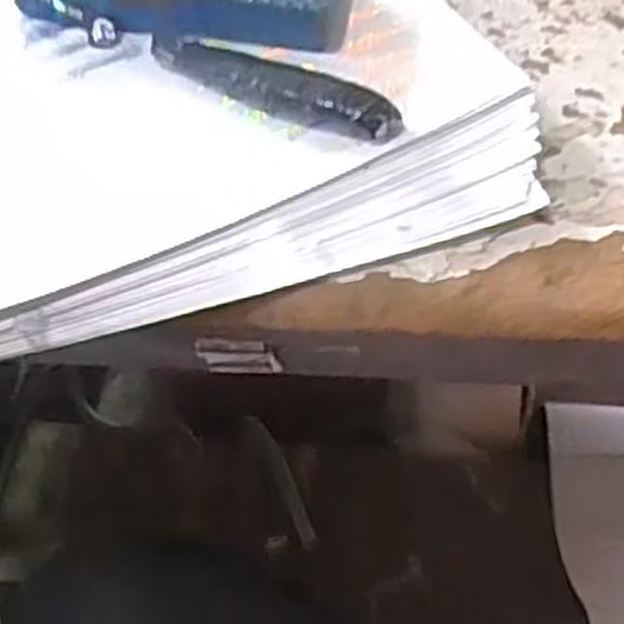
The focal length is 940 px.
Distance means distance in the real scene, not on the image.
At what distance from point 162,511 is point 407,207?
64.4 cm

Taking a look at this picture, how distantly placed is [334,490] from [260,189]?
0.59 m

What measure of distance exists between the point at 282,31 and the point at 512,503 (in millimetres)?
694

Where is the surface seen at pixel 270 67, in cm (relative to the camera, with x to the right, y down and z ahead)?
(-1.7, -10.0, 39.1)

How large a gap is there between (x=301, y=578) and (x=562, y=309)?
58.1cm

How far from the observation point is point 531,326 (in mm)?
344

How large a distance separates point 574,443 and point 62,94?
2.108 ft

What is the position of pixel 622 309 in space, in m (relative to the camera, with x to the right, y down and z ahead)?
(0.113, -0.001, 0.340)

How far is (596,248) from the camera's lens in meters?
0.35

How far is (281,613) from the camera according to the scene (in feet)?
2.79

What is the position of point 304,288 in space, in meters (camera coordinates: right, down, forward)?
(-0.003, -0.008, 0.350)

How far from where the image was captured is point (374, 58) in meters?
0.40

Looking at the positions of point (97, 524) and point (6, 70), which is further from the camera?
point (97, 524)

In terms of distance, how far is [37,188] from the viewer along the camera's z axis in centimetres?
37.9

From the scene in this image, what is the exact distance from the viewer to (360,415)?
1.02m

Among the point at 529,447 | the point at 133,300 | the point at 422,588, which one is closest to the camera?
the point at 133,300

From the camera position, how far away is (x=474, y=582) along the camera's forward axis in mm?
866

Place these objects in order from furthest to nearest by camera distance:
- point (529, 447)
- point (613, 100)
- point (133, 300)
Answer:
1. point (529, 447)
2. point (613, 100)
3. point (133, 300)

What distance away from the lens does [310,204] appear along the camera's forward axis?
1.176ft

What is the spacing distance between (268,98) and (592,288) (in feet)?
0.49

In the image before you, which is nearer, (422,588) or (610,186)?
(610,186)

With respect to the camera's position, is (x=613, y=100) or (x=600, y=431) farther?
(x=600, y=431)

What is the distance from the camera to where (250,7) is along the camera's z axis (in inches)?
15.56
